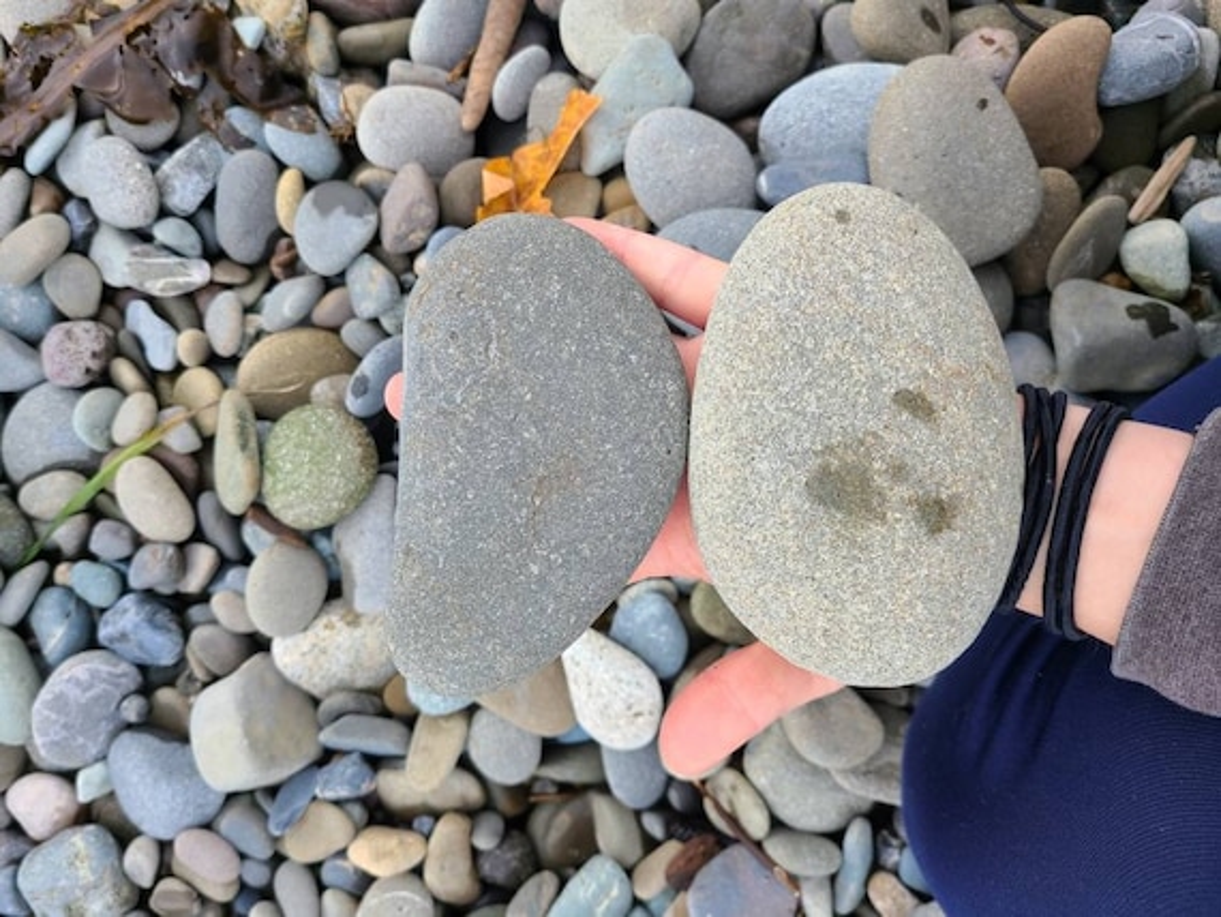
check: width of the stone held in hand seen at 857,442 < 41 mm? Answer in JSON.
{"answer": false}

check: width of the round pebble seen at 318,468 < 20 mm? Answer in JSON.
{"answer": false}

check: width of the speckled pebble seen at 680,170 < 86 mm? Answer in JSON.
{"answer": true}

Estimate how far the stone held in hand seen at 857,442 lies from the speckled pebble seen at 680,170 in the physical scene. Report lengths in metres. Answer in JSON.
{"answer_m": 0.181}

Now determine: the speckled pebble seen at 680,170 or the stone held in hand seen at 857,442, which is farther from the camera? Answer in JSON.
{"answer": "speckled pebble"}

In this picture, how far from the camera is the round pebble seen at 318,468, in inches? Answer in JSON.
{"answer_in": 20.6}

